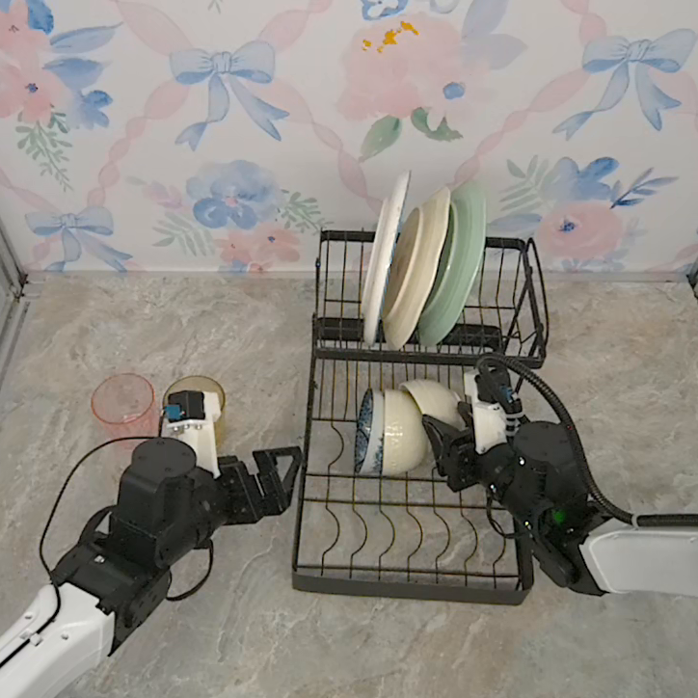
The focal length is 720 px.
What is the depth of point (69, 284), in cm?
122.3
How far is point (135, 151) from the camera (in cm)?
107.5
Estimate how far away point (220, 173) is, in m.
1.110
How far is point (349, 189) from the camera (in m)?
1.135
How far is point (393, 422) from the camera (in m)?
0.903
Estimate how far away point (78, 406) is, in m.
1.056
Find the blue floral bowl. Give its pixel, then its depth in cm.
(368, 444), 90.6 cm
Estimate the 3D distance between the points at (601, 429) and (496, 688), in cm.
41.4
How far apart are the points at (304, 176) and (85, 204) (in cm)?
35.7
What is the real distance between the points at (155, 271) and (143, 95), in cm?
32.6
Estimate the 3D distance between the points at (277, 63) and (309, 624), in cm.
73.1
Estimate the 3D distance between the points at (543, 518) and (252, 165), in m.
0.675
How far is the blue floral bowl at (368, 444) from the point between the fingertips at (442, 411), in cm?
10.3
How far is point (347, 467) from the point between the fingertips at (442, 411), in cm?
16.1
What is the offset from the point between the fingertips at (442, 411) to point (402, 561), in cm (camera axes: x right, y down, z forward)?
-5.1, 18.8, -1.1
